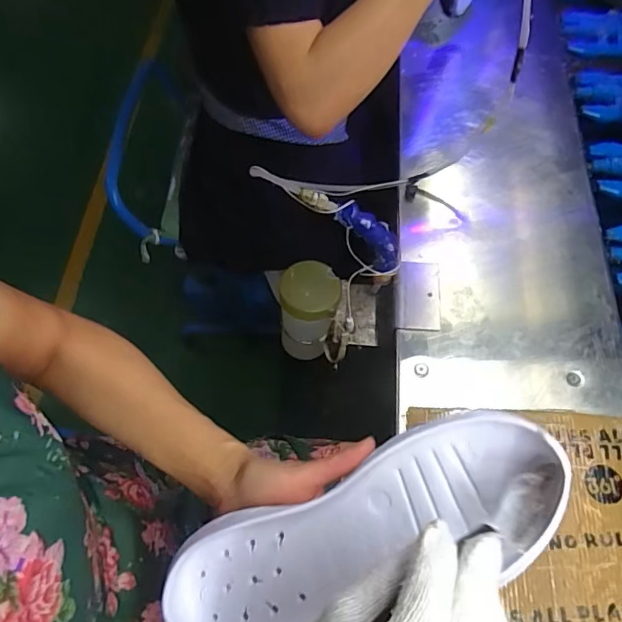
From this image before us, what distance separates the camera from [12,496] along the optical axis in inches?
9.30

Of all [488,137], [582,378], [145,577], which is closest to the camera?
[145,577]

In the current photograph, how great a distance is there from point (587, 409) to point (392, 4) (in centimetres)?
42.2

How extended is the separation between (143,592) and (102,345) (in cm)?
20.7

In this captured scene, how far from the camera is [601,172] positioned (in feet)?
2.15

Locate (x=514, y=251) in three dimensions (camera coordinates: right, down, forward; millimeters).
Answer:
(236, -69, 573)

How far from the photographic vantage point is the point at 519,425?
289mm

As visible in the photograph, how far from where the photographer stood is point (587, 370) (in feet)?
1.66

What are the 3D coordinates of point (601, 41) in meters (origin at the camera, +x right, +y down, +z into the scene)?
(0.449, -0.417, 0.764)

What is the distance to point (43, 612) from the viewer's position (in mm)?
242

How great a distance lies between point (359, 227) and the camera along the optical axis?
0.48 metres

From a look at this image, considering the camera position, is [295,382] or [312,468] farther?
[295,382]

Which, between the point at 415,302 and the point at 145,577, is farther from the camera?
the point at 415,302

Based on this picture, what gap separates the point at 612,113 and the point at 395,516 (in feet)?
2.20

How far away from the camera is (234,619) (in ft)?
1.10

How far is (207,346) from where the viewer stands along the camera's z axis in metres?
1.33

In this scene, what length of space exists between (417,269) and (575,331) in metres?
0.18

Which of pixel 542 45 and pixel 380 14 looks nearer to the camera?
pixel 380 14

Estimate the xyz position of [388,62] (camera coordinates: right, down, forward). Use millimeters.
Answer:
(73, -234, 466)

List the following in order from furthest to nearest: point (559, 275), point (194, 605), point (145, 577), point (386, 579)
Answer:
point (559, 275) > point (145, 577) > point (194, 605) > point (386, 579)

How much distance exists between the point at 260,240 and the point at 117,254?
2.438 ft

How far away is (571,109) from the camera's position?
648 mm

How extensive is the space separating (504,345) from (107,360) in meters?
0.39
